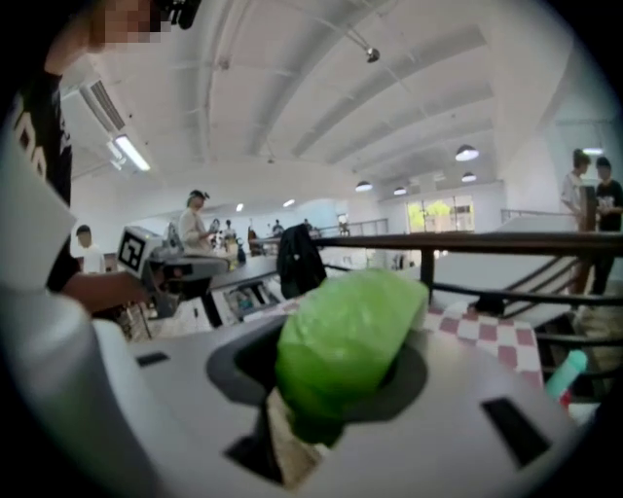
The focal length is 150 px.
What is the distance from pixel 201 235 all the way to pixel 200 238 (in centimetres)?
3.7

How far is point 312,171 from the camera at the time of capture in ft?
16.960

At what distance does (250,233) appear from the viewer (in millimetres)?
4338

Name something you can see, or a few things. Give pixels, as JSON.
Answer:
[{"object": "vegetable", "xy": [346, 341]}]

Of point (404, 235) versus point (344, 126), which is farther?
point (344, 126)

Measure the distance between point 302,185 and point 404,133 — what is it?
12.489 feet

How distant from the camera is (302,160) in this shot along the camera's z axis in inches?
191.14

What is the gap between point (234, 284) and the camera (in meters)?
1.190

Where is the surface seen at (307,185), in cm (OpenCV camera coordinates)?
(-31.3, -221.2, 520.7)

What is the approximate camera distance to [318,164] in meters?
5.206

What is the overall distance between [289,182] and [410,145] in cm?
450.3

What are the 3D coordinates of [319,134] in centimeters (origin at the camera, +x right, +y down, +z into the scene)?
(11.8, -311.7, 357.5)

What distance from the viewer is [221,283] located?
118.1cm

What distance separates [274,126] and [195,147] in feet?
6.746

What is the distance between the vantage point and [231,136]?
2.803 meters

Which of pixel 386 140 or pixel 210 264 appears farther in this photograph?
pixel 386 140

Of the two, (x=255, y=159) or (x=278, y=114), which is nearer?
(x=278, y=114)

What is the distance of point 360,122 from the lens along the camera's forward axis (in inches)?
125.58
